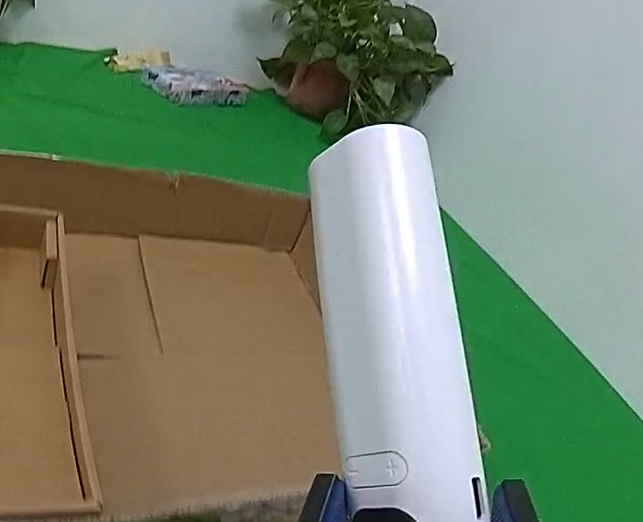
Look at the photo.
Looking at pixel (488, 102) and pixel (52, 189), the one further back is pixel (488, 102).
The camera is separated from pixel (372, 93) by 116cm.
The estimated depth of pixel (421, 230) from the camera is 12cm.
Pixel (295, 271) appears at a camera distance of 60cm.
In camera coordinates, pixel (498, 346) has a depth of 68cm.
The vector from pixel (421, 230) to pixel (498, 346) has a length of 60cm.
